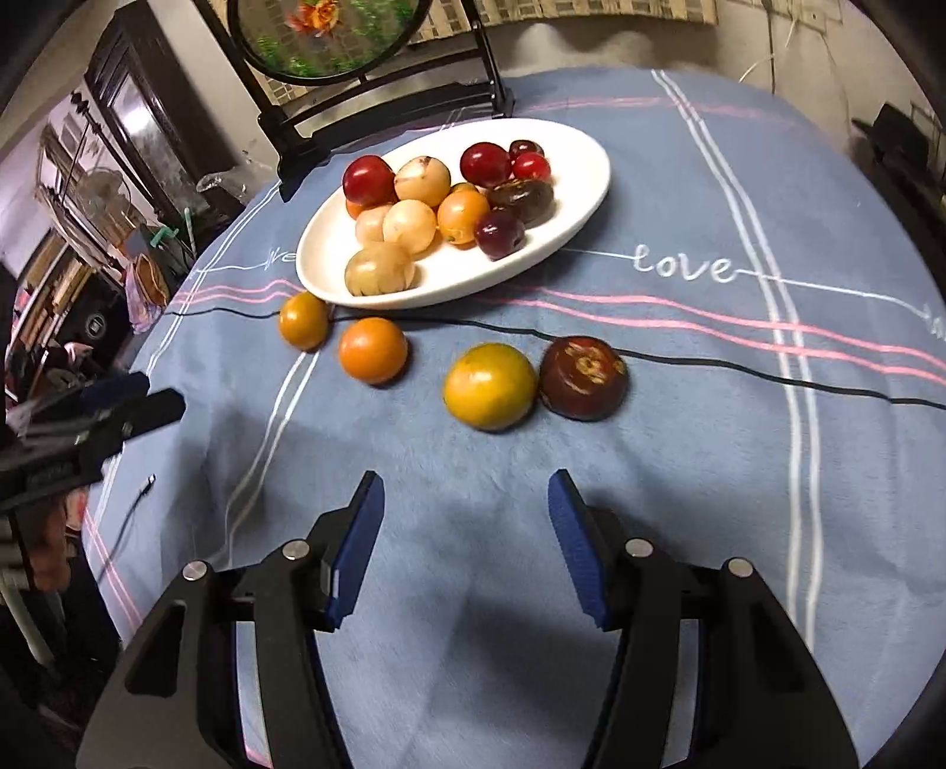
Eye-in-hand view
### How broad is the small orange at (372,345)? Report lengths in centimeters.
Maybe 3.8 cm.

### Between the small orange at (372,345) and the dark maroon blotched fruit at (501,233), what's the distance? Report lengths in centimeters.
Around 10.0 cm, point to point.

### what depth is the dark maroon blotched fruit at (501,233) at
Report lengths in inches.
Close to 8.0 in.

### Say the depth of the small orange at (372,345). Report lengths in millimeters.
Its depth is about 189 mm.

